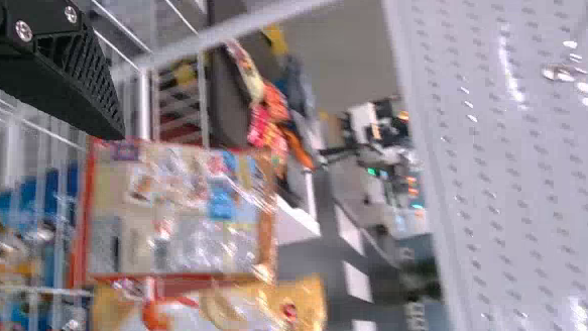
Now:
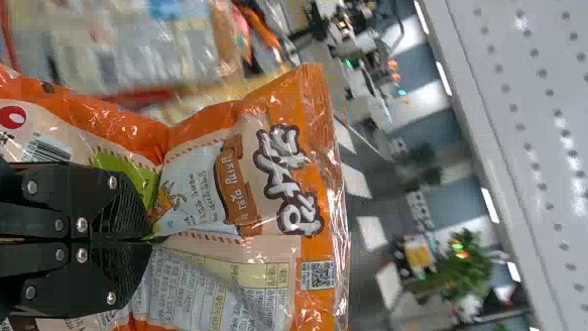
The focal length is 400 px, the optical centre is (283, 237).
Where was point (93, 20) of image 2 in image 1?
[160, 214]
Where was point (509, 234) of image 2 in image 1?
out of view
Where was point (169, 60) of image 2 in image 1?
[215, 254]
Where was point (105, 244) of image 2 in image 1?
moved
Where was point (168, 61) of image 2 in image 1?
[214, 255]
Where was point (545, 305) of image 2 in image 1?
out of view
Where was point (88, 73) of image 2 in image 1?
[144, 257]
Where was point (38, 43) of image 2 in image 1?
[110, 225]
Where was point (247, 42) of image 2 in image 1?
[282, 162]
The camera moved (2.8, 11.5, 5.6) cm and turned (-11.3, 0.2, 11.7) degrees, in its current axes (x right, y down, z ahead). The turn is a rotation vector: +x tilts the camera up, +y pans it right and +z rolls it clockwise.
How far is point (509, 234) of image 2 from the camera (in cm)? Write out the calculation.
Same point in image 1: out of view, so can't triangulate
Depth ≈ 30.1 cm
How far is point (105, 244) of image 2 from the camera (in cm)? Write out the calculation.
Same point in image 1: it moved, so can't triangulate
Depth ≈ 13.8 cm
